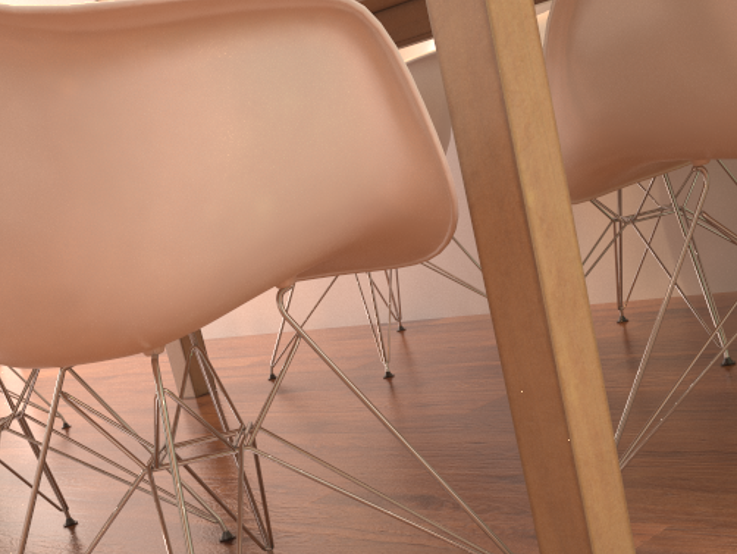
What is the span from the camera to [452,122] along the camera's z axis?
55.3 inches

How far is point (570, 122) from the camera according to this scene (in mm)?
1652

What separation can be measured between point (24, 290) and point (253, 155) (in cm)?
25

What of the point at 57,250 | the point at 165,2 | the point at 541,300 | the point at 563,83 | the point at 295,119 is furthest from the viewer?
the point at 563,83

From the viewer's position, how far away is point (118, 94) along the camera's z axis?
46.2 inches

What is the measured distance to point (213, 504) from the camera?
231cm

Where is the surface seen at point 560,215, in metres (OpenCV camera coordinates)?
(0.20, -0.06, 1.40)

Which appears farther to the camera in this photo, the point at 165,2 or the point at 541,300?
the point at 541,300

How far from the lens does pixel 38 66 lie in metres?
1.15

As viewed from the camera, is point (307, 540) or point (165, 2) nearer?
point (165, 2)

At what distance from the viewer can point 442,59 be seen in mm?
1396

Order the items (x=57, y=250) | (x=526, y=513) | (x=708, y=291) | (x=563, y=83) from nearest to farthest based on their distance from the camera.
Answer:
(x=57, y=250) < (x=563, y=83) < (x=526, y=513) < (x=708, y=291)

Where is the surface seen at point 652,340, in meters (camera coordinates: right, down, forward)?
(0.38, 0.09, 1.75)

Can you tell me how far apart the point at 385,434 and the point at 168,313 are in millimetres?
1327

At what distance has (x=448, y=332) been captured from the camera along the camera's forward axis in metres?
3.58

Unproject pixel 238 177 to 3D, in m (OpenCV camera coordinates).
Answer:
(-0.12, -0.09, 1.25)

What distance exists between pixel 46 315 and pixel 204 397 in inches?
88.6

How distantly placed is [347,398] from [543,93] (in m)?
1.67

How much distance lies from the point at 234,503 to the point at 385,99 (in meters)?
1.12

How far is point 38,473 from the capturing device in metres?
1.49

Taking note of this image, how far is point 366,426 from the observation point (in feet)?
8.70

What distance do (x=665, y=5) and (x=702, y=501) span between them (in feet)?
2.08

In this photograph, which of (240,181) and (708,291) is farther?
(708,291)
